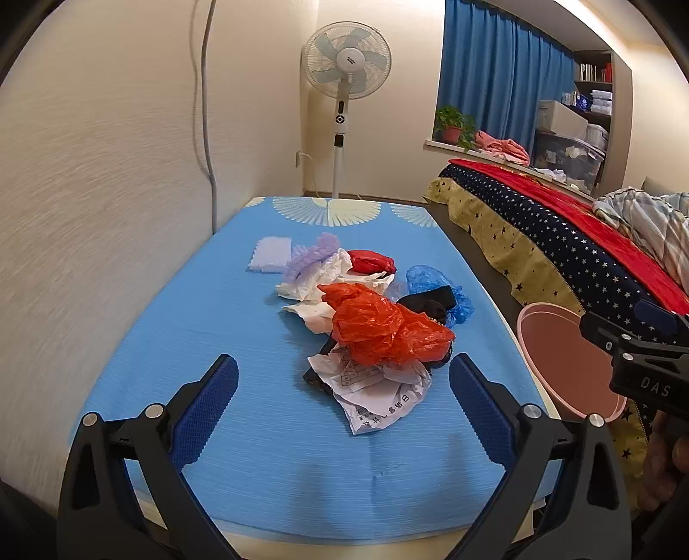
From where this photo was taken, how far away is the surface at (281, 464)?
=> about 0.159 meters
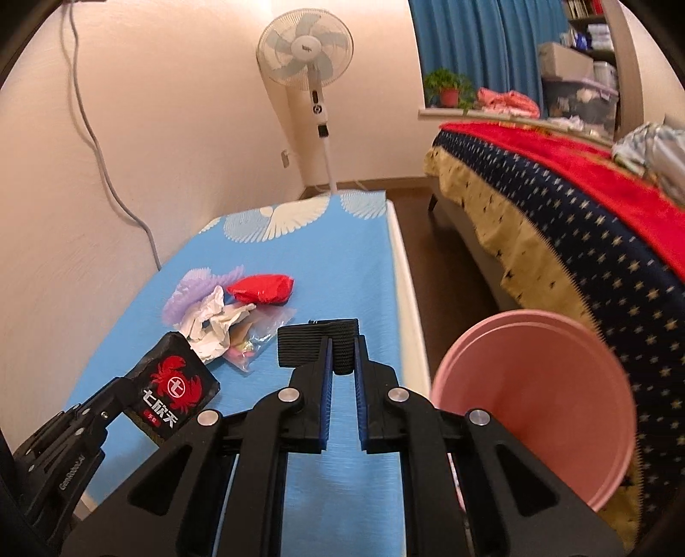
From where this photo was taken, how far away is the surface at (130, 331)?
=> about 0.316 meters
